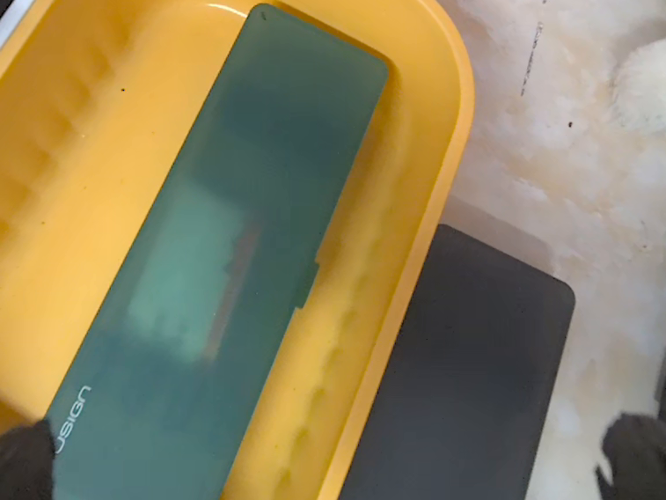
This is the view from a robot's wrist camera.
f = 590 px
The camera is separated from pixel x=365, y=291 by 9.8in.
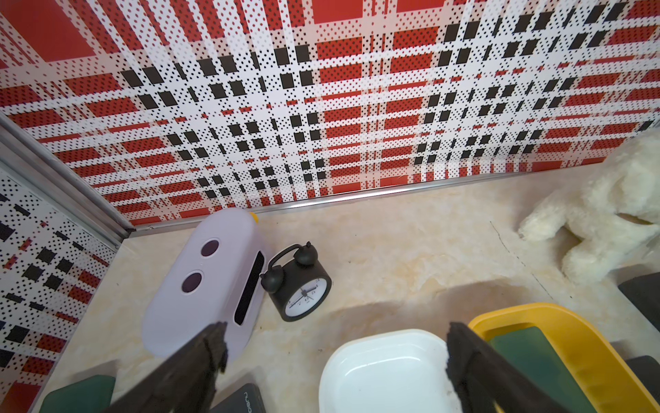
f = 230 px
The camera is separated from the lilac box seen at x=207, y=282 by 11.6in.
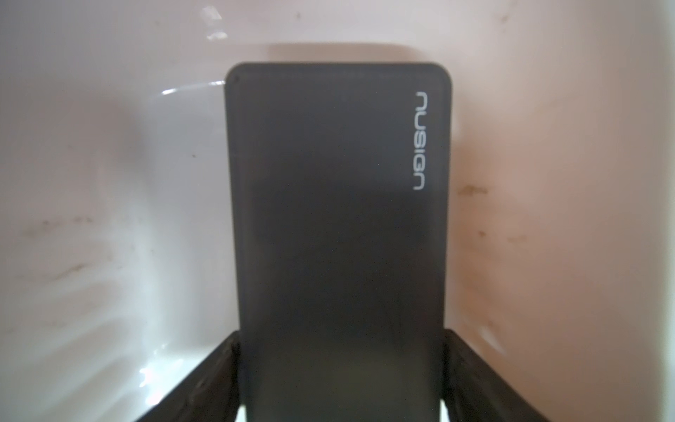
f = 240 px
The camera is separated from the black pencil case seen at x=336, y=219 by 2.9in.
